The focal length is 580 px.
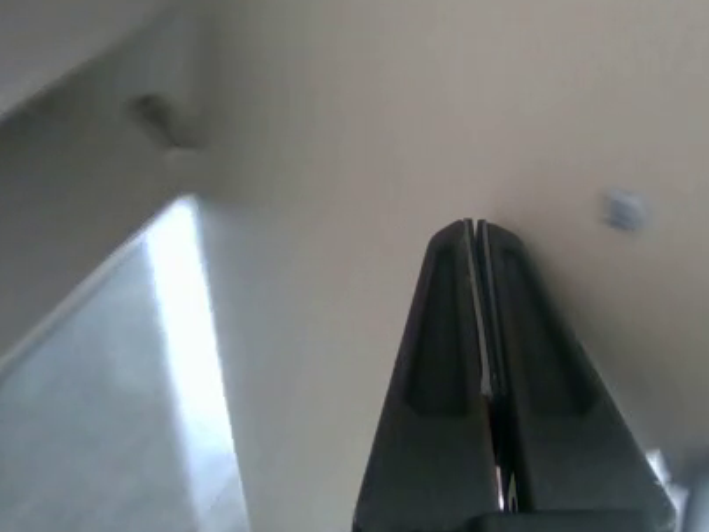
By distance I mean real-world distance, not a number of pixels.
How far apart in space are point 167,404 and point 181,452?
2.19 inches

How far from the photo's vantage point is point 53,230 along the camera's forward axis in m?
0.56

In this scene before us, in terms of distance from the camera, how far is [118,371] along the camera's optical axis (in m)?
0.67

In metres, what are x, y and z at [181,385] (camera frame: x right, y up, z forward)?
(-0.197, -0.138, 0.695)

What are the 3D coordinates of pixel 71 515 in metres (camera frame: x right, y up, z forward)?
(-0.282, -0.251, 0.614)

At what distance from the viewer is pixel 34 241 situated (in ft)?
1.80

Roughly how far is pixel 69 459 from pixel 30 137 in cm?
32.3

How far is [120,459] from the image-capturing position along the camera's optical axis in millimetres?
646

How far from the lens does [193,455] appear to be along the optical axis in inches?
26.40

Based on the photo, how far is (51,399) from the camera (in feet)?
2.11

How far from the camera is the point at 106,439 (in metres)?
0.65

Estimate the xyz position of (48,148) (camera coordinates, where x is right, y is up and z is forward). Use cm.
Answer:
(-28.6, 11.1, 58.2)

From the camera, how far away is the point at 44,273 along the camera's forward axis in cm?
54.0

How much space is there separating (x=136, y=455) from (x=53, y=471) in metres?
0.07

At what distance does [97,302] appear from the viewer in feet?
2.23
